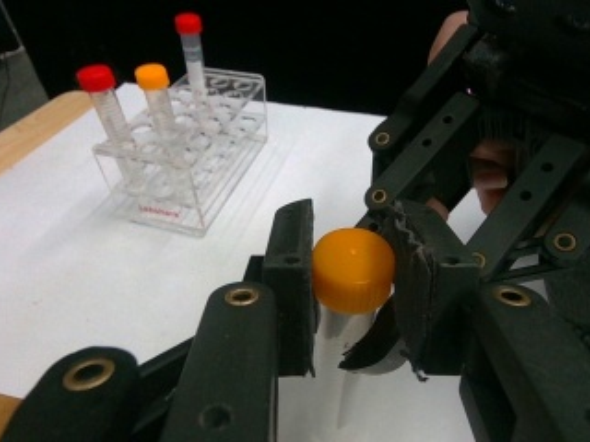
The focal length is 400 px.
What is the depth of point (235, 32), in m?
0.878
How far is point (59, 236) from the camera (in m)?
0.329
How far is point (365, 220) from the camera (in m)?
0.138
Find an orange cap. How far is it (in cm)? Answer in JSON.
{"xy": [351, 253], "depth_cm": 9.0}
